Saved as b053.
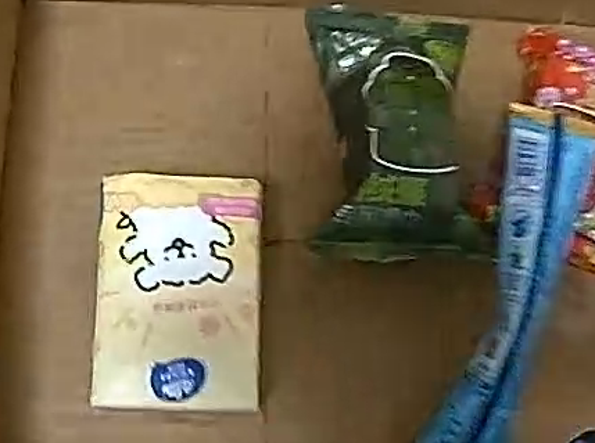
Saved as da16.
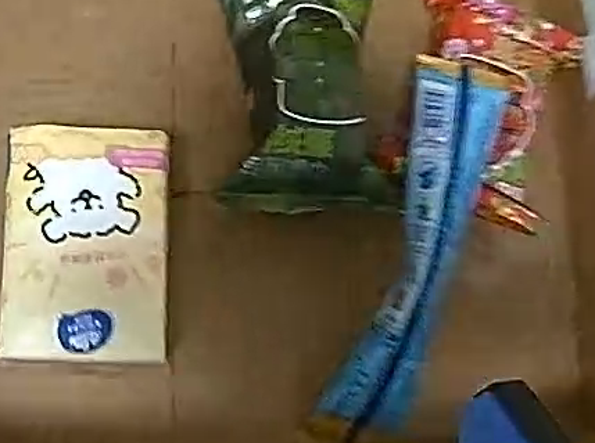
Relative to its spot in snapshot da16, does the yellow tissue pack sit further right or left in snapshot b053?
Right
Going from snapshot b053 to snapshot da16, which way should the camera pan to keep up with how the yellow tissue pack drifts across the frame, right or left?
Left
